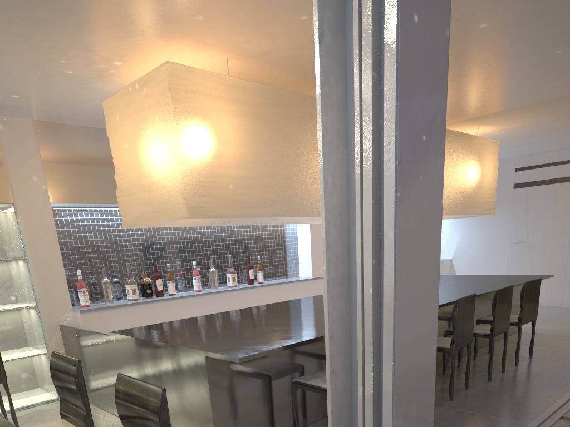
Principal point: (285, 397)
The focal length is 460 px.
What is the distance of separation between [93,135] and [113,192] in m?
0.24

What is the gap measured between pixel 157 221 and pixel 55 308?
918mm

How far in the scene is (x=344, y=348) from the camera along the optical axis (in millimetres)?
932

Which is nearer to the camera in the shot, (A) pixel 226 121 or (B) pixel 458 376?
(A) pixel 226 121

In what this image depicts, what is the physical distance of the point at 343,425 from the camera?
38.5 inches

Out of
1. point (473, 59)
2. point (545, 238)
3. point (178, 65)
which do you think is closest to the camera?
point (178, 65)

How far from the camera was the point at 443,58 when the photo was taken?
73 cm

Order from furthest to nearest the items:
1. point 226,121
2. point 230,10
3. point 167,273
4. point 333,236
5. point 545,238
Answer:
point 545,238 > point 167,273 > point 226,121 > point 230,10 > point 333,236

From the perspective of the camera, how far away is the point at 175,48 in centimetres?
136

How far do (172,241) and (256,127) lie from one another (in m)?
1.24

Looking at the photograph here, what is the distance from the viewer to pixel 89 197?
7.11 feet

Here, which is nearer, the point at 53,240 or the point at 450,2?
the point at 450,2

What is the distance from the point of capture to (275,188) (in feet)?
5.40

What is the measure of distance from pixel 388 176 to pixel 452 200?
2087 millimetres

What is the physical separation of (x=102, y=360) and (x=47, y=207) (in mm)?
778

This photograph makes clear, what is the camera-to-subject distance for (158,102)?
4.47ft

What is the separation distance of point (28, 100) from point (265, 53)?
0.94 meters

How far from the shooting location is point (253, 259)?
3.08 m

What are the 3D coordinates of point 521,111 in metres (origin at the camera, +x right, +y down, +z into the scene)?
(1.22, -1.47, 2.36)

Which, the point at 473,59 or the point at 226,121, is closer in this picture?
the point at 226,121

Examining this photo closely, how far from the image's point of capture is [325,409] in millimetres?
1778

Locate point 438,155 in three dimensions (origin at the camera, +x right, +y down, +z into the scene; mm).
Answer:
(260, -410, 774)

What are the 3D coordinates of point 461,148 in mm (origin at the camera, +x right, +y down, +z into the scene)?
(958, -1352, 2482)
